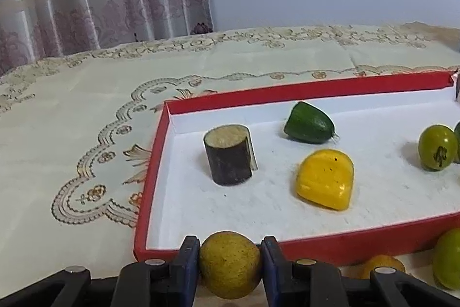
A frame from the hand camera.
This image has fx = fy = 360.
<question>Report the point-to-point distance between the red tray at [379, 248] and the small brown round fruit at [231, 265].</question>
<answer>4.1 inches.</answer>
<question>Before I do anything, I need to know how wide the upright cylinder is.</question>
<answer>1.3 inches.</answer>
<question>How far off is the small brown round fruit from whoever took this picture?</question>
<answer>4.8 inches.</answer>
<question>What is the depth value of the red tray?</question>
<answer>7.2 inches.</answer>
